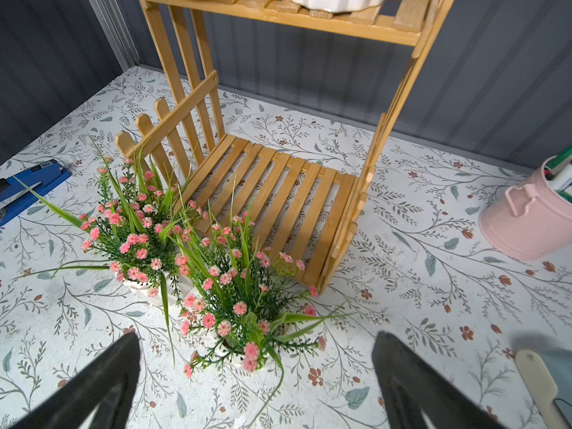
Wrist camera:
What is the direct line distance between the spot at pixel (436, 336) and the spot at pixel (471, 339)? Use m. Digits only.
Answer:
0.044
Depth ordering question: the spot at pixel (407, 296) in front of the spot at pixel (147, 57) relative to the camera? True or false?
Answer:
true
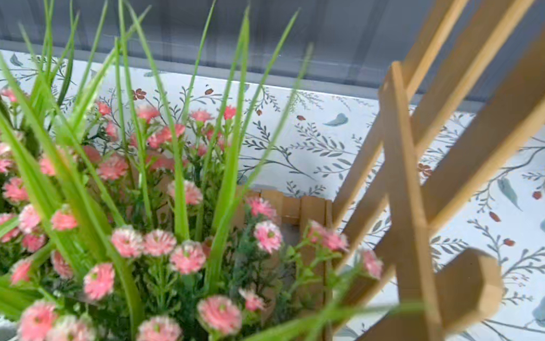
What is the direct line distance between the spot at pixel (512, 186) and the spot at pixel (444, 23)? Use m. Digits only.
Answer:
0.262
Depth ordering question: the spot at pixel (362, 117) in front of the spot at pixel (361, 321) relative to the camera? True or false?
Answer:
false
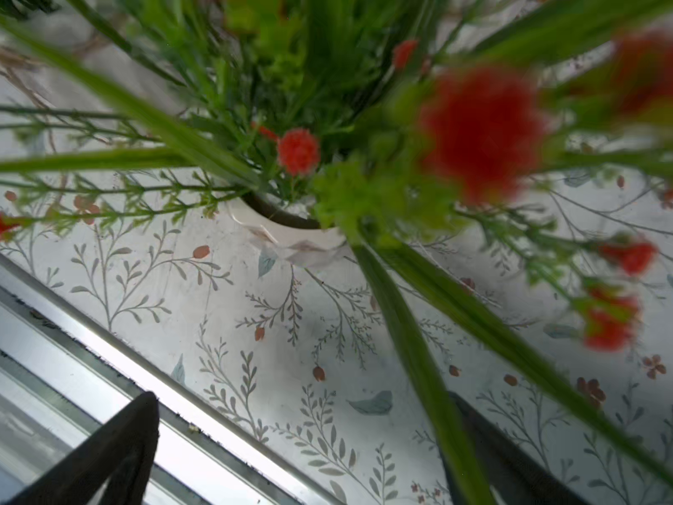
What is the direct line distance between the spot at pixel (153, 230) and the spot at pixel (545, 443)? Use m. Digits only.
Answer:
0.279
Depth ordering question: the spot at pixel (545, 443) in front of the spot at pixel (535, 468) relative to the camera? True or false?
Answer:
false
